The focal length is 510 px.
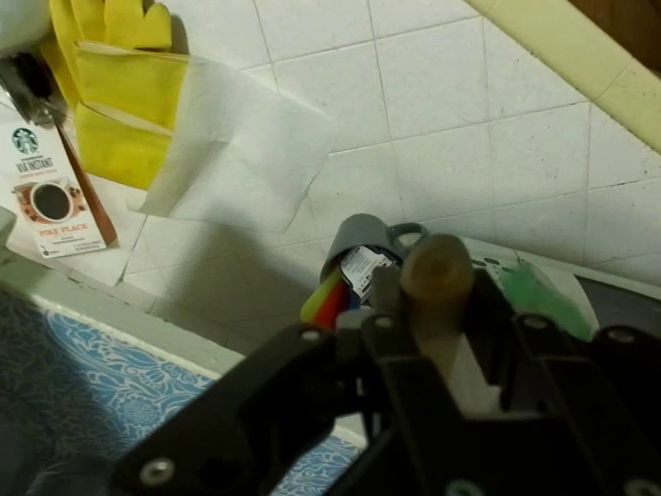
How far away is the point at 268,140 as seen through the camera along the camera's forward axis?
0.56 m

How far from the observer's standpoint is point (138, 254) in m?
0.65

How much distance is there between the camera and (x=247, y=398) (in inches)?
3.86

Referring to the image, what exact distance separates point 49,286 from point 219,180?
362 millimetres

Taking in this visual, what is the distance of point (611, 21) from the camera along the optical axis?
1.33 m

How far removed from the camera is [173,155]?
0.53 meters

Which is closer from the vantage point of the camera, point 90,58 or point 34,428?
point 34,428

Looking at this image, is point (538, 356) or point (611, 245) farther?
point (611, 245)

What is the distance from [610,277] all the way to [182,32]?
575 mm

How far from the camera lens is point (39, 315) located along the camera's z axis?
239mm

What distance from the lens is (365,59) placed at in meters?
0.52

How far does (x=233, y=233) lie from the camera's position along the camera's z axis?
632 mm

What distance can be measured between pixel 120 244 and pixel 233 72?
10.65 inches

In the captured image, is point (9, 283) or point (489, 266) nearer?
point (9, 283)

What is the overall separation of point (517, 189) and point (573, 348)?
51.4 cm

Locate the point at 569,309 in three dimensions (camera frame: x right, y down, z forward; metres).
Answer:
(0.223, 0.058, 0.469)

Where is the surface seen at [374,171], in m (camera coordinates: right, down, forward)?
(0.051, -0.089, 0.585)

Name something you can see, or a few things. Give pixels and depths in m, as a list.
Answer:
- blue patterned liner (129, 385): 0.262 m
- coffee box (60, 200): 0.587 m
- thin white sheet (250, 148): 0.568 m
- grey mug (363, 235): 0.546 m
